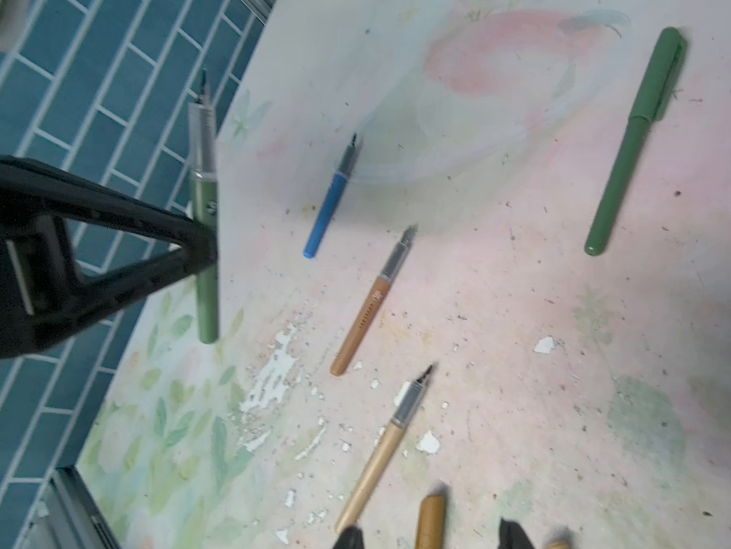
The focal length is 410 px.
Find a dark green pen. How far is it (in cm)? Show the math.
Position in the image: (667, 58)
Edges: (594, 255), (677, 30)
Size in the image = sqrt((677 - 594)^2 + (255 - 30)^2) = 240 px
True size: about 13.7 cm
Distance from the camera = focal length * true size / size in the image = 410 * 13.7 / 240 = 23.4 cm
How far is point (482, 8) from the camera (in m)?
0.364
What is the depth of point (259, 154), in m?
0.517
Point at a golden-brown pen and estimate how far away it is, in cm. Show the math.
Position in the image: (381, 287)
Edges: (334, 375), (414, 224)
Size in the image = sqrt((414 - 334)^2 + (375 - 224)^2) = 171 px
True size: about 12.9 cm
Distance from the camera = focal length * true size / size in the image = 410 * 12.9 / 171 = 30.9 cm
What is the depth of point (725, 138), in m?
0.221
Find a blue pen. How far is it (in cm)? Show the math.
Position in the image: (352, 151)
Edges: (307, 257), (356, 141)
Size in the image = sqrt((356 - 307)^2 + (257 - 141)^2) = 126 px
True size: about 11.7 cm
Distance from the camera = focal length * true size / size in the image = 410 * 11.7 / 126 = 38.1 cm
